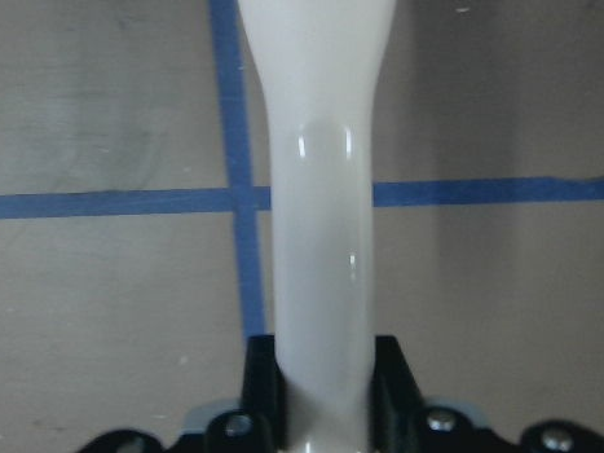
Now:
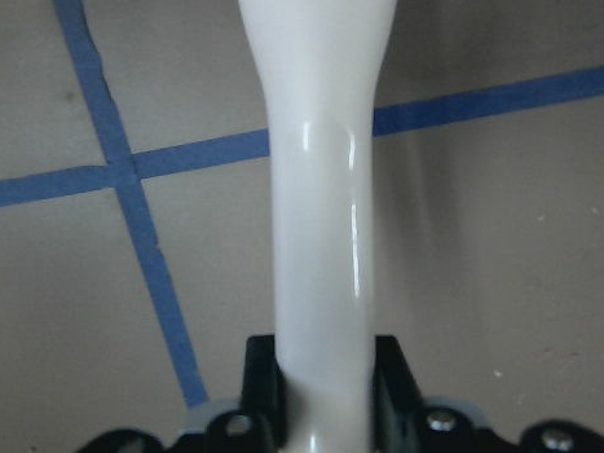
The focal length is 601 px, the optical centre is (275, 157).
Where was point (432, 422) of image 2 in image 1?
on the gripper
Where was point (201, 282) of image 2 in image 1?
out of view
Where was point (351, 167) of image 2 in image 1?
moved
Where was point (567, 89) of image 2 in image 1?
[16, 208]
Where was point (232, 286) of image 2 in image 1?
out of view
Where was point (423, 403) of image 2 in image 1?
on the gripper
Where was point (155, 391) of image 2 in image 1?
out of view
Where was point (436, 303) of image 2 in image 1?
out of view
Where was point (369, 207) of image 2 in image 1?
moved
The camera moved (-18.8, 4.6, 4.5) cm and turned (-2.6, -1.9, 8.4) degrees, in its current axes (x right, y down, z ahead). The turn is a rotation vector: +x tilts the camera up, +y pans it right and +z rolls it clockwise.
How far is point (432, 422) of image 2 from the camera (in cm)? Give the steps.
Same point in image 1: it moves with the camera, so can't triangulate
Estimated depth: about 11.2 cm
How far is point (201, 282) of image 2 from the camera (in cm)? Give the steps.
Same point in image 1: out of view, so can't triangulate
Estimated depth: about 23.1 cm
